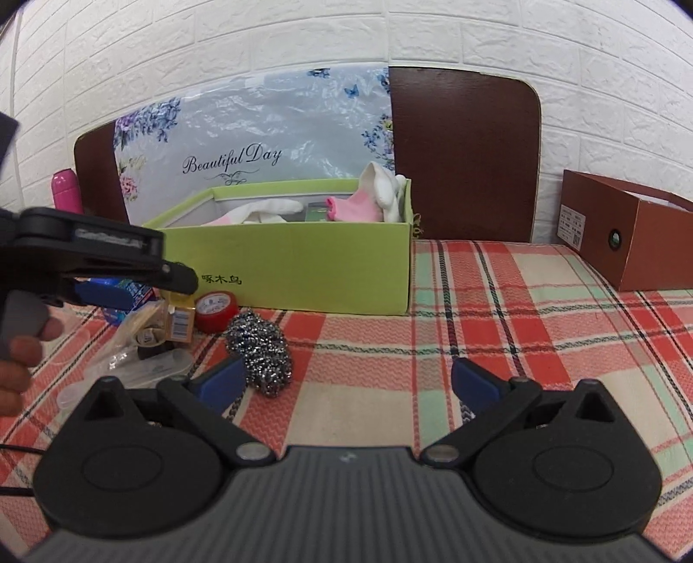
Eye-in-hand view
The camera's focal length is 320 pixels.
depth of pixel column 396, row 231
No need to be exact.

About 243 mm.

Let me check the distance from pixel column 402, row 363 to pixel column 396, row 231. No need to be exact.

Approximately 100 mm.

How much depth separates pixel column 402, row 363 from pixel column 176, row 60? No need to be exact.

by 150 mm

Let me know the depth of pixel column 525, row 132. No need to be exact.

Looks like 360 mm.

